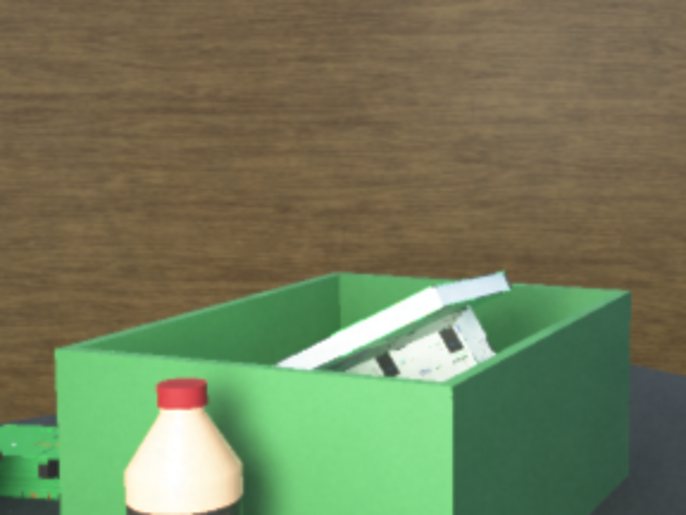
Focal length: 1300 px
- the surface at (303,311) depth from viewpoint: 1218mm
- the book seen at (398,320) depth value: 938mm
- distance camera to the surface at (453,315): 1003mm
